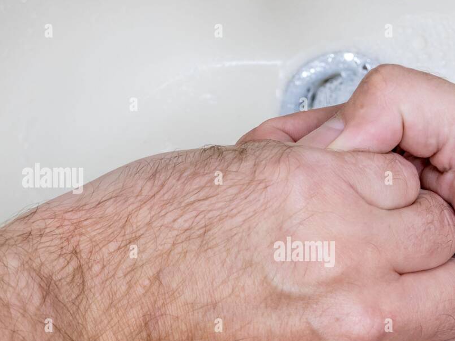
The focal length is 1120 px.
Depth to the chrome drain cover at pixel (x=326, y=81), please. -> Roughly 54.3 cm.
